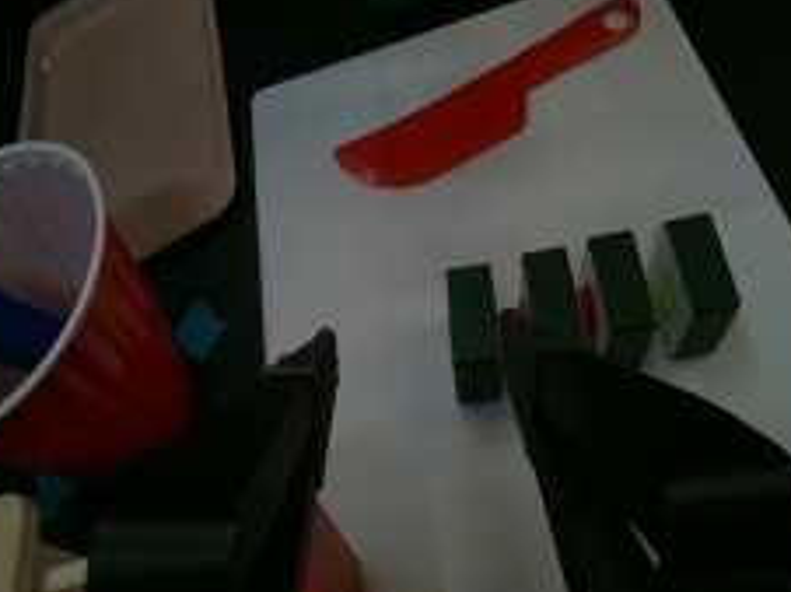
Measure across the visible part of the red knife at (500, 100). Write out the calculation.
Actual size ~ 16.6 cm
Edge pixels: (361, 177), (638, 26)
Size in the image = sqrt((638 - 361)**2 + (177 - 26)**2) = 315 px
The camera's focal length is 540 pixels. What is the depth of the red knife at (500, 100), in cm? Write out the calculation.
Distance from the camera = focal length * actual size / size in the image = 540 * 16.6 / 315 = 28.5 cm
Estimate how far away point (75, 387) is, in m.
0.18
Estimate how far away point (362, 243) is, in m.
0.27
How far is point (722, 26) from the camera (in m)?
0.29
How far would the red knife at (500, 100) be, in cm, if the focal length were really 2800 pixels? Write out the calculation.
Distance from the camera = focal length * actual size / size in the image = 2800 * 16.6 / 315 = 147.6 cm
